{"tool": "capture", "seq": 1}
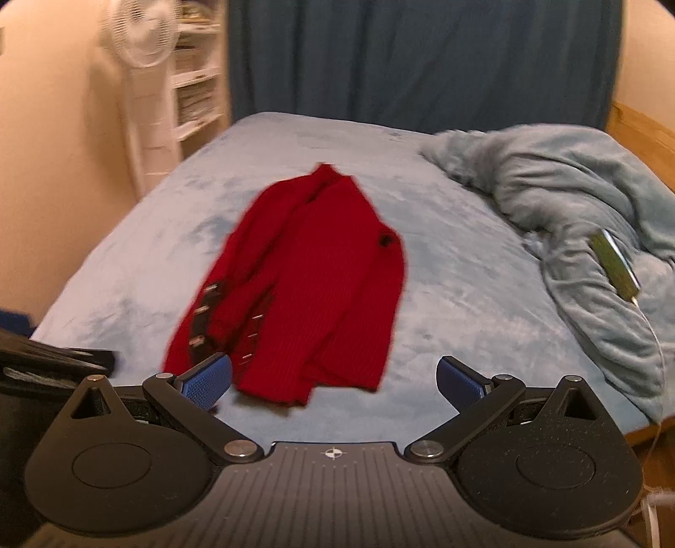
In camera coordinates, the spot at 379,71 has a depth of 127 cm.
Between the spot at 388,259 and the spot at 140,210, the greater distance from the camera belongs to the spot at 140,210.
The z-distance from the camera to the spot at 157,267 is 52 cm.
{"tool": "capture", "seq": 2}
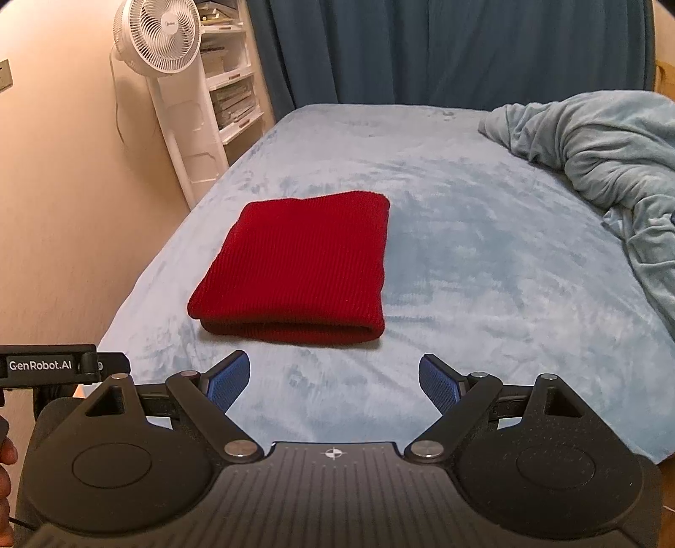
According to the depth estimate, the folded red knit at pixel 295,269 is 41 cm from the camera.
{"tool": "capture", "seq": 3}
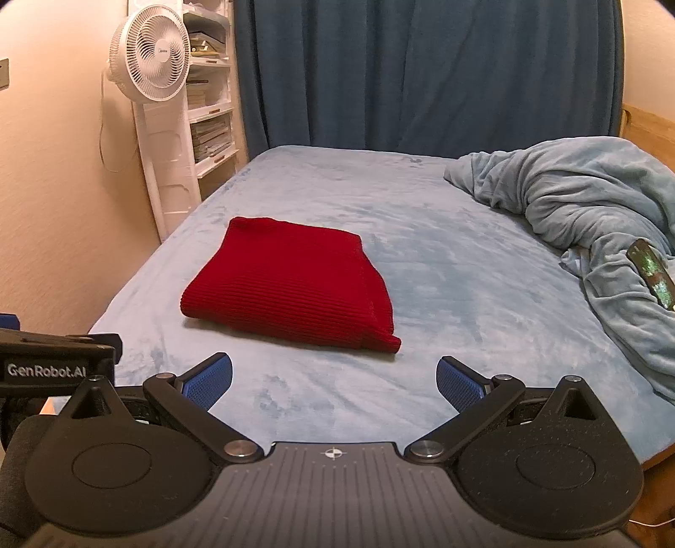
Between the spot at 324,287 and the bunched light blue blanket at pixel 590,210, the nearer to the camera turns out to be the spot at 324,287.
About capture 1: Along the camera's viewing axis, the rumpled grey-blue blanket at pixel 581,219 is 53 cm out.
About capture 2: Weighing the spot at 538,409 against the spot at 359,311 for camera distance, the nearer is the spot at 538,409.
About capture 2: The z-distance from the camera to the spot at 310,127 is 113 cm.
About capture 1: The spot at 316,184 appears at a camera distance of 71 cm.
